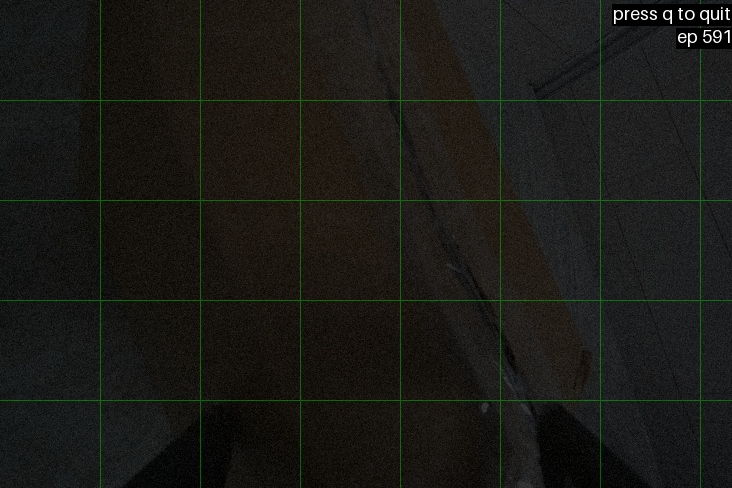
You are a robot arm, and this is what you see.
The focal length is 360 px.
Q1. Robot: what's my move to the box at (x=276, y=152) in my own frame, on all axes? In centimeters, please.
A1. Left: 2.5 cm, then up: 6.1 cm, then forward: 2.5 cm.

